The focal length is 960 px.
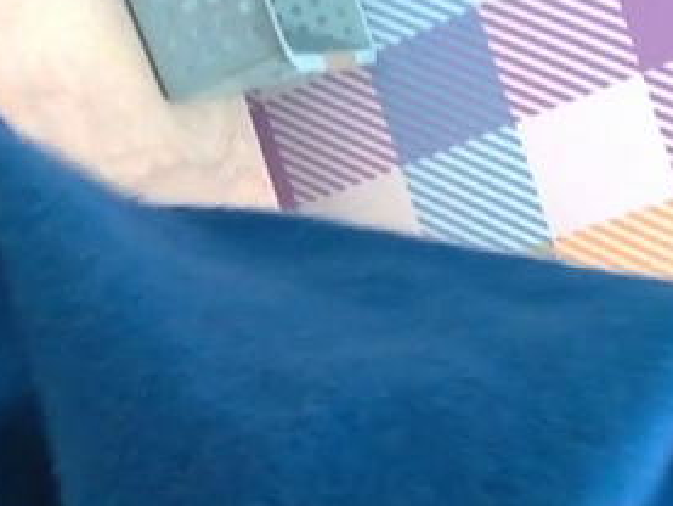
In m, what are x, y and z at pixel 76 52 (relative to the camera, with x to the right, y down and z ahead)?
(-0.137, -0.105, 0.503)

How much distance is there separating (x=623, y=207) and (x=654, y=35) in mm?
115

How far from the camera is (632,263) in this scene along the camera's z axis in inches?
27.85

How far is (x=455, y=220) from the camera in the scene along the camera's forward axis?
2.437 ft

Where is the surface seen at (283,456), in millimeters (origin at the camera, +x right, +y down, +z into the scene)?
(-4, 14, 66)

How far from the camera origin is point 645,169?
2.307 feet

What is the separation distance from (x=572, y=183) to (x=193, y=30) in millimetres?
301

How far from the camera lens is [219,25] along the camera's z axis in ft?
1.836

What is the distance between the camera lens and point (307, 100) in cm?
77.4

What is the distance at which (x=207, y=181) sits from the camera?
1.974 feet

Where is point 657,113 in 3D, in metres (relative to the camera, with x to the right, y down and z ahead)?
(0.215, -0.092, 0.699)

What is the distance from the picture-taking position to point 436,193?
0.747 meters

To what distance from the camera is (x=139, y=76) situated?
565 mm

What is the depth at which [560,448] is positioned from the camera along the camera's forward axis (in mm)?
67
